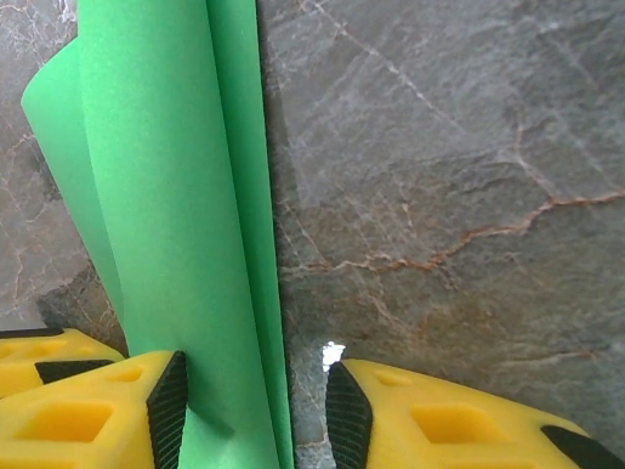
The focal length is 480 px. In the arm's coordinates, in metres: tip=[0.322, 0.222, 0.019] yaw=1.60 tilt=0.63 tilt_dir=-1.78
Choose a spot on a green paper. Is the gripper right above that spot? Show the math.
Green paper: at (147, 112)
Spot straight below the gripper: (262, 372)
Gap right in the image ~ -0.015 m
Gap up in the image ~ 0.051 m
Image right, in the arm's axes = (cos(yaw), sin(yaw)) = (cos(1.60), sin(1.60)) = (-0.029, 1.000)
Image up, in the arm's axes = (-sin(yaw), cos(yaw)) = (-1.000, -0.029)
Move = gap right * image right + gap up * image up = -0.015 * (-0.029, 1.000) + 0.051 * (-1.000, -0.029) = (-0.051, -0.016) m
Target = tip + move = (0.322, 0.222) + (-0.051, -0.016) = (0.271, 0.206) m
Length of the move = sqrt((-0.051)**2 + (-0.016)**2) = 0.053 m
Lined up (within 0.02 m)? 0.053 >= 0.02, so no
